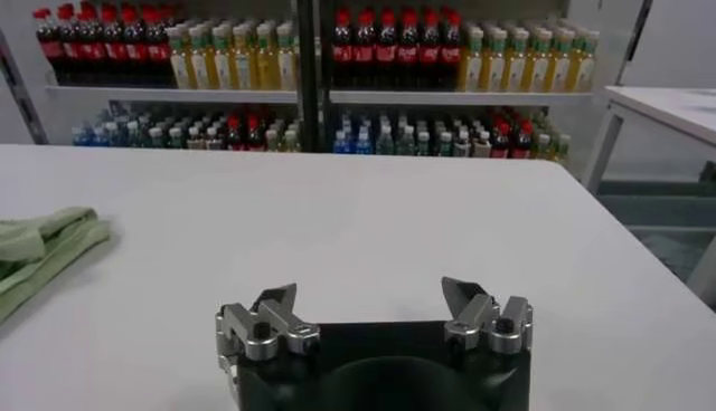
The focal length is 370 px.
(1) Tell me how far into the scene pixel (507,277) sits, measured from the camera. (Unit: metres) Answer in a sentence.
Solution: Relative to the camera, pixel (507,277) sits at a depth of 0.369 metres.
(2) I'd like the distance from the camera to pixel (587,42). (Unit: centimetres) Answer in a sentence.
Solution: From the lens, pixel (587,42) is about 116.7 centimetres away.
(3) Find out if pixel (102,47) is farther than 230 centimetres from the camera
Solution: no
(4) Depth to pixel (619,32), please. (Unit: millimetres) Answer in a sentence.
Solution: The distance between the lens and pixel (619,32) is 1111 millimetres.
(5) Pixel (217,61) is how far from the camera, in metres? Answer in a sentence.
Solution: Seen from the camera, pixel (217,61) lies at a depth of 1.224 metres.
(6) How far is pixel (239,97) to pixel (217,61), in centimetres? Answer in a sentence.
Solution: The Euclidean distance from pixel (239,97) to pixel (217,61) measures 13.2 centimetres.
